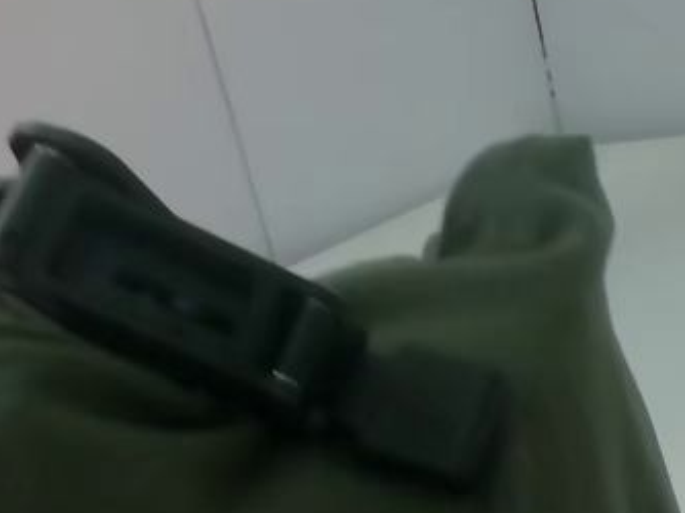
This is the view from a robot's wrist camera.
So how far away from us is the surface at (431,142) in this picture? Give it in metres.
roughly 1.167 m
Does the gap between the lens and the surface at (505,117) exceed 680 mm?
yes
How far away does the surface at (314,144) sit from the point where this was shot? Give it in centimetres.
roughly 108.2 cm
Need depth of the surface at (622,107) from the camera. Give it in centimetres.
roughly 118.9 cm
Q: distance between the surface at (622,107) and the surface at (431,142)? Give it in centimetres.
roughly 19.1 cm
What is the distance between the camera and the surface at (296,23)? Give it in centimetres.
roughly 106.7 cm
